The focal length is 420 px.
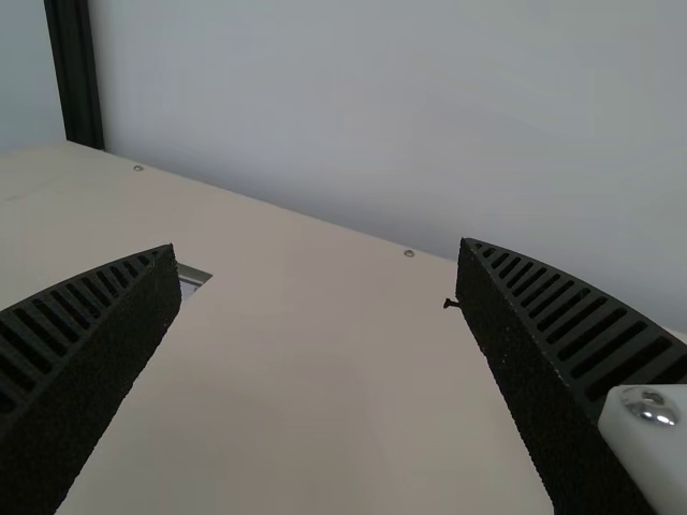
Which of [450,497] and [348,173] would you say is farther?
[348,173]

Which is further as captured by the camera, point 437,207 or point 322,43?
point 437,207

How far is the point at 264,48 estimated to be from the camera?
0.572m

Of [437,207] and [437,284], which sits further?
[437,207]

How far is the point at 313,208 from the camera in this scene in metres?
0.653

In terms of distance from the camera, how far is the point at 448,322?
0.464 m

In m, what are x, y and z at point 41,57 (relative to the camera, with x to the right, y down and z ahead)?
(-0.471, -0.311, 0.649)

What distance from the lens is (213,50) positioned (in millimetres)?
594

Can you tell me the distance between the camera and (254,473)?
0.287m

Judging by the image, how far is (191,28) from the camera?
0.589 m

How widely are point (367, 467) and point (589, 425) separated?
0.894 ft

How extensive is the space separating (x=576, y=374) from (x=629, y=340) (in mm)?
11

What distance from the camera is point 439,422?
0.349 meters

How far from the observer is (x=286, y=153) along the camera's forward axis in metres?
0.631

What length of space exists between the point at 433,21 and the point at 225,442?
499 millimetres

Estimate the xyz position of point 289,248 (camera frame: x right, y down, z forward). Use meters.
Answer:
(-0.070, -0.011, 0.534)

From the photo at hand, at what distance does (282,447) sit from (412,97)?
0.442 m

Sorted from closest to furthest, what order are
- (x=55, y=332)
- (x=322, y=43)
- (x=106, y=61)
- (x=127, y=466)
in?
(x=55, y=332) < (x=127, y=466) < (x=322, y=43) < (x=106, y=61)

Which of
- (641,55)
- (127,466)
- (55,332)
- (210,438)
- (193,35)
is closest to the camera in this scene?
(55,332)

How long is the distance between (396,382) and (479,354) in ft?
0.344

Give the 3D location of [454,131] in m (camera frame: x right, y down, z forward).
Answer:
(0.144, -0.164, 0.550)

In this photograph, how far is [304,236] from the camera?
566mm
